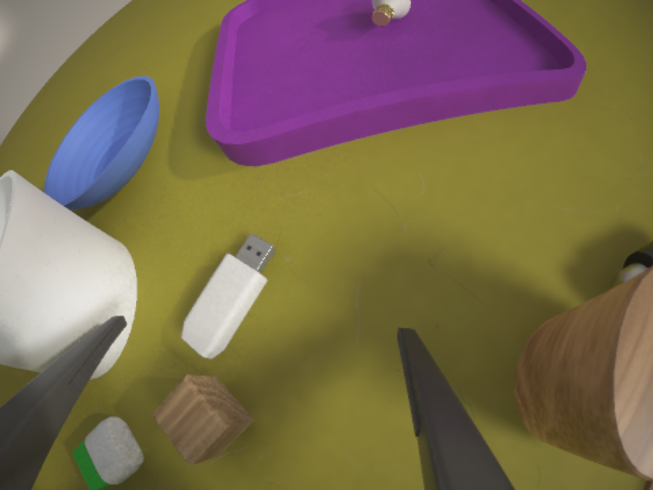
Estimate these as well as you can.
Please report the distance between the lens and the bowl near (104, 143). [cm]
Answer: 18.8 centimeters
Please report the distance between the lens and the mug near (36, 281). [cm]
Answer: 8.1 centimeters
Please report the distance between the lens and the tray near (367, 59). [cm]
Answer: 16.3 centimeters
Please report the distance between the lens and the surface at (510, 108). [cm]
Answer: 13.3 centimeters
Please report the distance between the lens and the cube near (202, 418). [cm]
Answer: 8.5 centimeters
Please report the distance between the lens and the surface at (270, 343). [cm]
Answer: 11.4 centimeters
